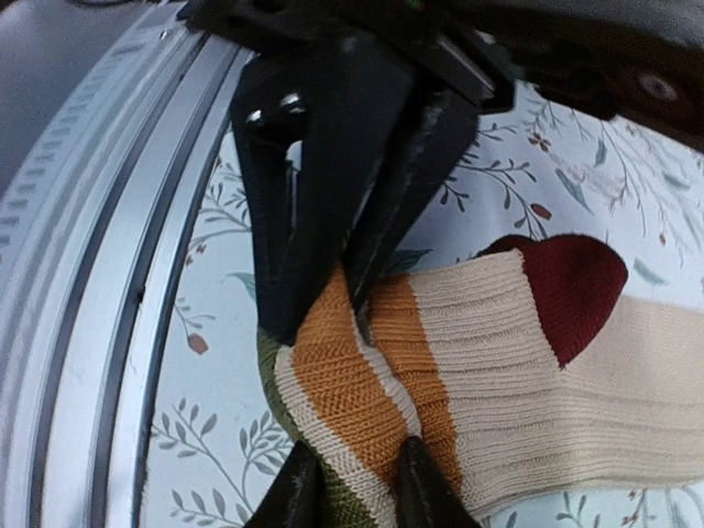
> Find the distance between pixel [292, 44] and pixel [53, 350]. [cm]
13.8 centimeters
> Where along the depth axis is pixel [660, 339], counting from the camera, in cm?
12.0 centimeters
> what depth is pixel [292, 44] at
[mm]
85 millimeters
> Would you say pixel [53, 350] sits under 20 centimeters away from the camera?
yep
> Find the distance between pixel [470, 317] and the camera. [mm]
116 millimeters
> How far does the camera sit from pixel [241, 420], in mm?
108 millimeters
